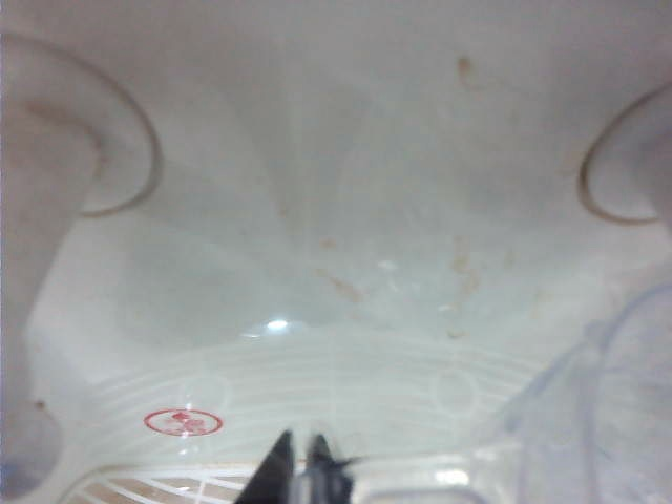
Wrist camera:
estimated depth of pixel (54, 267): 4 inches.
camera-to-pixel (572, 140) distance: 3 inches.
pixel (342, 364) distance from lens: 5 inches.
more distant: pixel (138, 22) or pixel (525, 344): Pixel (525, 344).
